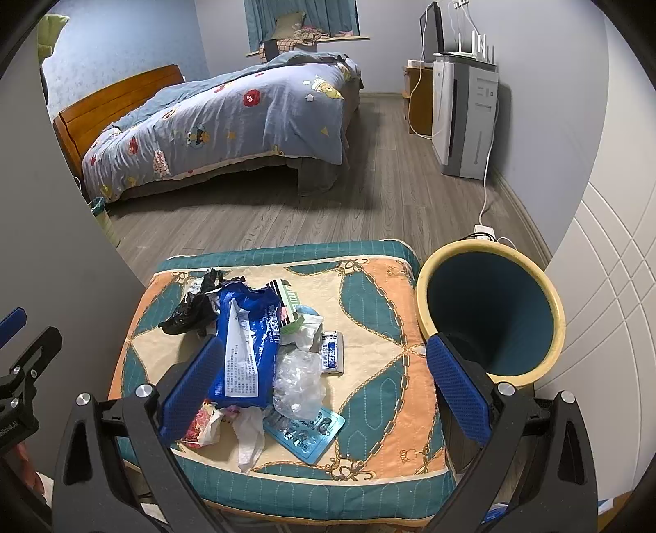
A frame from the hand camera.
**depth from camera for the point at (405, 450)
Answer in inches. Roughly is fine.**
8

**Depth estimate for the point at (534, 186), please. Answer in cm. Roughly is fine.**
64

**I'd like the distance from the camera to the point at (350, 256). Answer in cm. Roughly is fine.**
41

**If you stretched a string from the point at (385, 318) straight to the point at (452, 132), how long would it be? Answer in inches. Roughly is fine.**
40

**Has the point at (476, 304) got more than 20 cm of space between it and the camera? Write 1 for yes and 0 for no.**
1

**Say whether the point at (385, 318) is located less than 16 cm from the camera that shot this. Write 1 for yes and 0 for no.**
0

